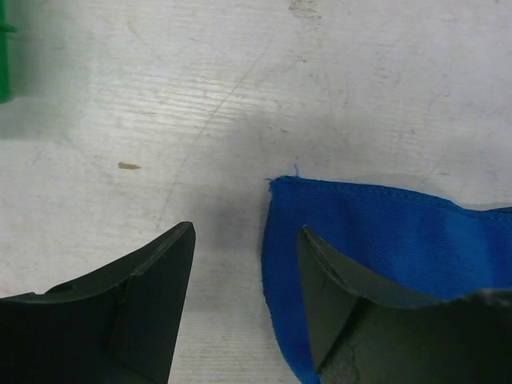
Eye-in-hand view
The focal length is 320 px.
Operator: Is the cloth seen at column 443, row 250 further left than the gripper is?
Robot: nope
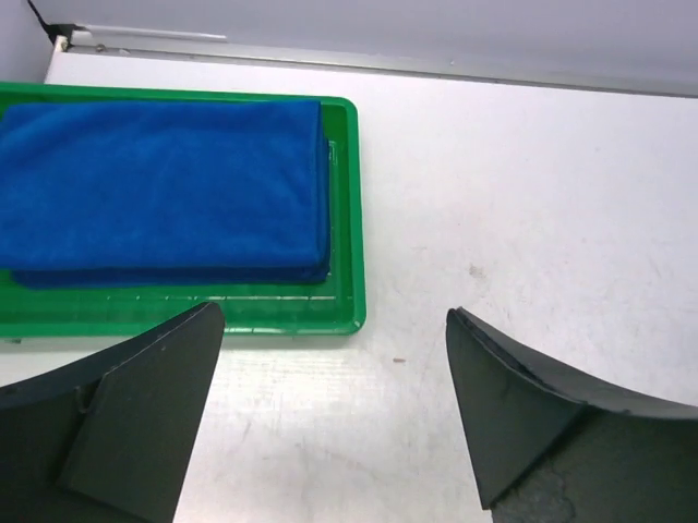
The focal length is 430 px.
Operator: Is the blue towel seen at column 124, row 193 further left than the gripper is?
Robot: yep
